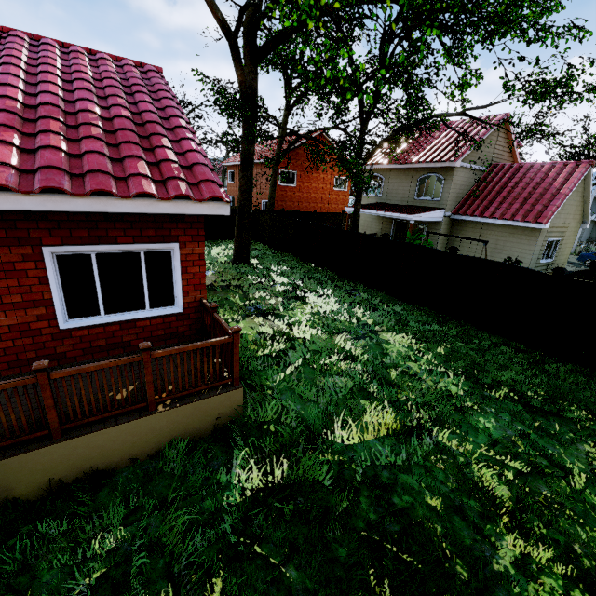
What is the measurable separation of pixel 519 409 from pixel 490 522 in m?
3.15

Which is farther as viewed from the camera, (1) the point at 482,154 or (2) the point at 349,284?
(1) the point at 482,154

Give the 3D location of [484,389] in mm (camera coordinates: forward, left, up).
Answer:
(6770, -4242, -2084)

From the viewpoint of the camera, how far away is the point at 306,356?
7.27m

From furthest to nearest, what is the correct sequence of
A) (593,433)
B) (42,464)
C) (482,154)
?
(482,154) > (593,433) > (42,464)

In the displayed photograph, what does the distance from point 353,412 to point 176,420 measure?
3.07m

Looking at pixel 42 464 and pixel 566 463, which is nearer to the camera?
pixel 42 464

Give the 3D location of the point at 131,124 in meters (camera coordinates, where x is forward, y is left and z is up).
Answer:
(5.73, 3.20, 3.34)

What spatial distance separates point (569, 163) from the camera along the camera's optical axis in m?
16.8

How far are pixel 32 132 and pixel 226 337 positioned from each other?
439 centimetres

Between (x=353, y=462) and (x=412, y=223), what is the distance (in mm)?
16134

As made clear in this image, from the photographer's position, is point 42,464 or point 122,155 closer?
point 42,464

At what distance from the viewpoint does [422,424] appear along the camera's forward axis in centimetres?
562

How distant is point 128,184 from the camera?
461 centimetres

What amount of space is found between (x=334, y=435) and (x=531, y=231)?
57.6 feet

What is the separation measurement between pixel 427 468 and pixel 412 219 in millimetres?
15685

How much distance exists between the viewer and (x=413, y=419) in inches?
210

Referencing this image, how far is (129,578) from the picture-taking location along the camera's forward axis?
3.13m

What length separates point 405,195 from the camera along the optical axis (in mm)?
21406

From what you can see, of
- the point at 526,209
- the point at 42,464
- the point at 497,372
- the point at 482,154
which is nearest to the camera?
the point at 42,464

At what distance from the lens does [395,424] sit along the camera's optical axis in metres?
5.56

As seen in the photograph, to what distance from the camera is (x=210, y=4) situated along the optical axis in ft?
38.0

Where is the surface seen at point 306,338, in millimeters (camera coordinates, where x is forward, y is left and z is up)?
(7977, -237, -1084)
